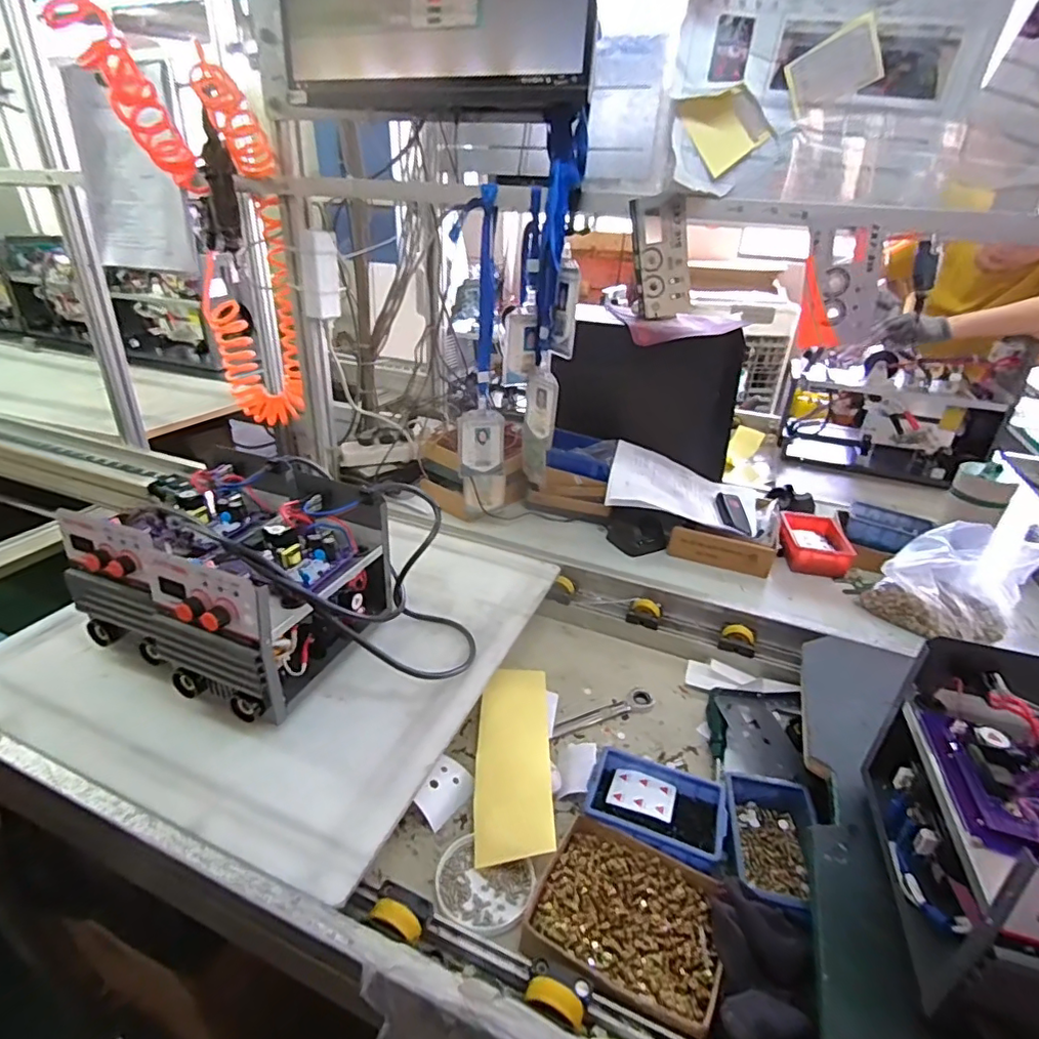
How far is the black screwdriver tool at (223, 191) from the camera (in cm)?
89.9
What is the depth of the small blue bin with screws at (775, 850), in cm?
61.0
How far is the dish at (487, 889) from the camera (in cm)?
57.4
